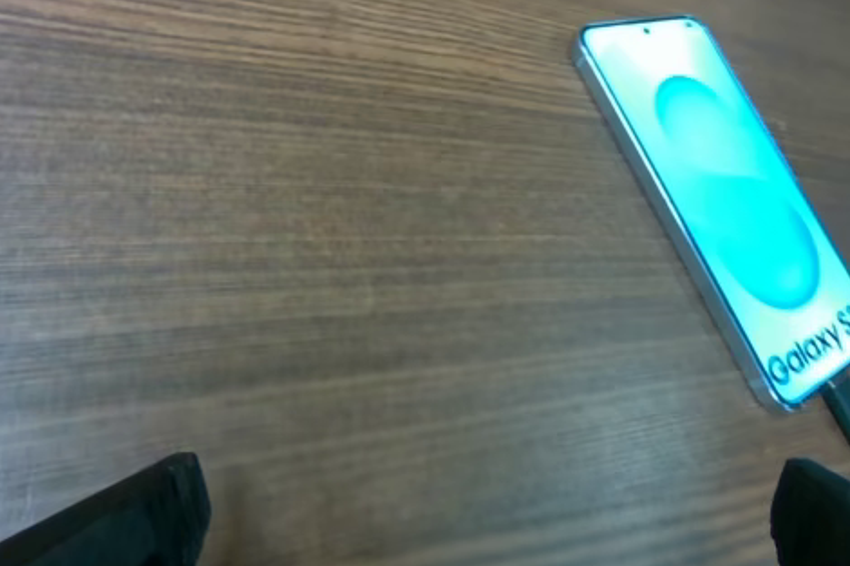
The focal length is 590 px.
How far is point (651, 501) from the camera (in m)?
0.16
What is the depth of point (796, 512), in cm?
8.9
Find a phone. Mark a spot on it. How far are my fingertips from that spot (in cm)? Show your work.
Where the fingertips would meet: at (494, 486), depth ≈ 9.5 cm
Phone: at (798, 324), depth ≈ 19.5 cm
Forward = object depth - fingertip depth = 19.5 - 9.5 = 10.0 cm
Right of the fingertips ≈ 10.1 cm
Down from the fingertips ≈ -1.9 cm
Total distance = sqrt(forward^2 + right^2 + down^2) = sqrt(10.0^2 + 10.1^2 + (-1.9)^2) = 14.3 cm
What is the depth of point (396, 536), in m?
0.12
